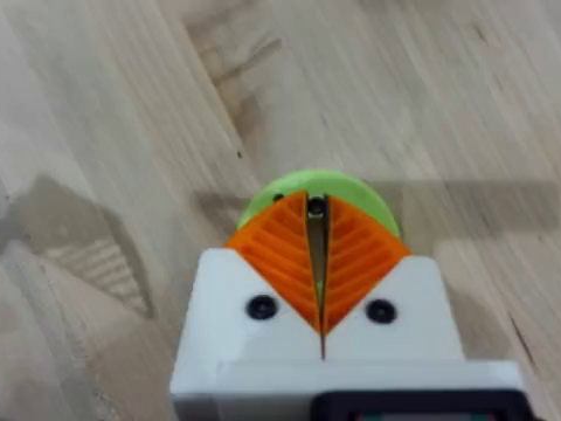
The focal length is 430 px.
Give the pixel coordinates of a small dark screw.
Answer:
(316,209)

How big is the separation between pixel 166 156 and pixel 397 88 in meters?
0.140

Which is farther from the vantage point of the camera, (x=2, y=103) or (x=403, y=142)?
(x=2, y=103)

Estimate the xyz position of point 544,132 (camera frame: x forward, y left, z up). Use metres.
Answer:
(0.229, -0.149, 0.044)

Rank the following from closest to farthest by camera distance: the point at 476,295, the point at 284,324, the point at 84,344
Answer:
1. the point at 284,324
2. the point at 476,295
3. the point at 84,344

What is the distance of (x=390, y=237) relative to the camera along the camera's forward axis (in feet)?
0.545

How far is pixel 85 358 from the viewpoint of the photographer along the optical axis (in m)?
0.256

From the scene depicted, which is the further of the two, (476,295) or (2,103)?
(2,103)

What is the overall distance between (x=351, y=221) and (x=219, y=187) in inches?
3.99

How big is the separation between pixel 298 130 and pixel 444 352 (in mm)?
158

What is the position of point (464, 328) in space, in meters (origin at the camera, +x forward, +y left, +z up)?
(0.230, -0.102, -0.065)

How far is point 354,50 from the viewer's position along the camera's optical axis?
0.244 meters

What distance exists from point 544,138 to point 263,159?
15.9 cm

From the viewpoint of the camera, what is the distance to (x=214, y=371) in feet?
0.387

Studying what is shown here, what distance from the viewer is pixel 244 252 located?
16.5 centimetres

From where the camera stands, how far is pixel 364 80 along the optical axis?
0.796ft

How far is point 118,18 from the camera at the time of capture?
10.28 inches

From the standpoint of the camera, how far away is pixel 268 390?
4.23 inches
